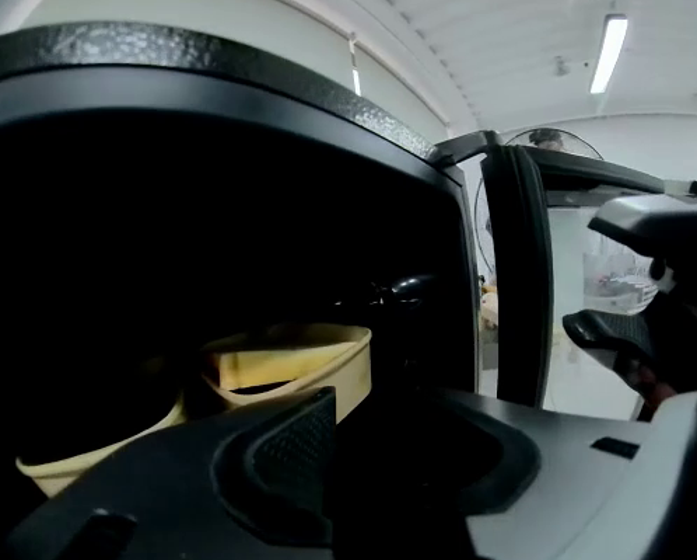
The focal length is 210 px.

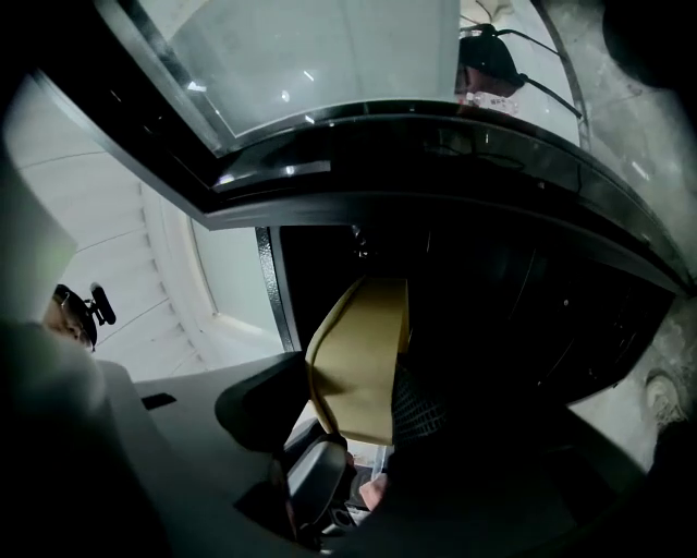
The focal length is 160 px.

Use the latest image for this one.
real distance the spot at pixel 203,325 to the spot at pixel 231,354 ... 43.4 centimeters
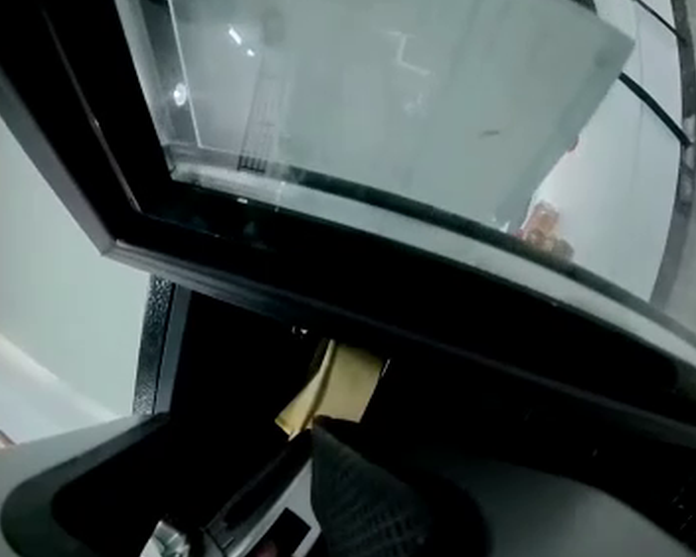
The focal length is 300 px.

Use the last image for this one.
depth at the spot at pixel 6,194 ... 68.1 centimeters
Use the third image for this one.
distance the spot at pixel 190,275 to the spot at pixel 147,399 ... 14.6 centimeters
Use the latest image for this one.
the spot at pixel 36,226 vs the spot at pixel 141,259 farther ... the spot at pixel 36,226
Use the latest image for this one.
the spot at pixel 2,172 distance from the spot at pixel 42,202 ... 33.6 centimeters
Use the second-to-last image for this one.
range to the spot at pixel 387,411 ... 6.9 centimeters
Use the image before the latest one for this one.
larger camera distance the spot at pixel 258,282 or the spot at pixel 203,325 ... the spot at pixel 203,325
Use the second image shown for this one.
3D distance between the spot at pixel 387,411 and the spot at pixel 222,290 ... 163.1 centimeters
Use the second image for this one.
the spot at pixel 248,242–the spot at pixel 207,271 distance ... 68.6 centimeters
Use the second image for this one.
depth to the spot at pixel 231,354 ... 132.0 centimeters
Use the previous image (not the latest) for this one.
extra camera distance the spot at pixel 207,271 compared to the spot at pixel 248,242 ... 23.7 centimeters
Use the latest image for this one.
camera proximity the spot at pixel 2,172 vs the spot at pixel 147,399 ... the spot at pixel 147,399
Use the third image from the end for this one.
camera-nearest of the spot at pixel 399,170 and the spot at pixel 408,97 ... the spot at pixel 399,170
